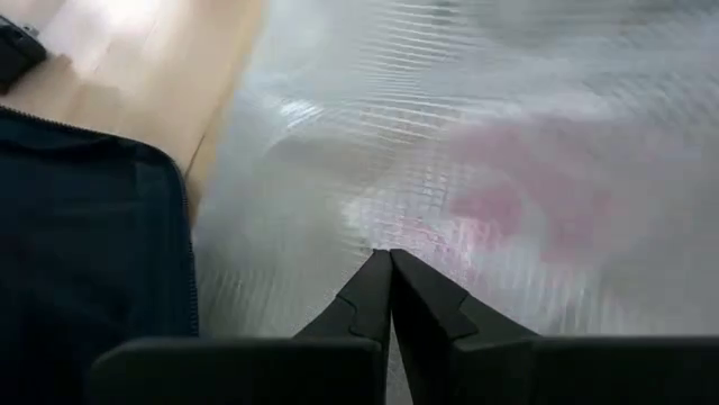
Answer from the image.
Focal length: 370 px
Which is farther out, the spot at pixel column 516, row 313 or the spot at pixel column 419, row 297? The spot at pixel column 516, row 313
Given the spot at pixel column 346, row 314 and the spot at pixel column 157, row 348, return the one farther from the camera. The spot at pixel column 346, row 314
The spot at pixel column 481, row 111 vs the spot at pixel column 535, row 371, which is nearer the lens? The spot at pixel column 535, row 371
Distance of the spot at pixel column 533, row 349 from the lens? 3.7 cm
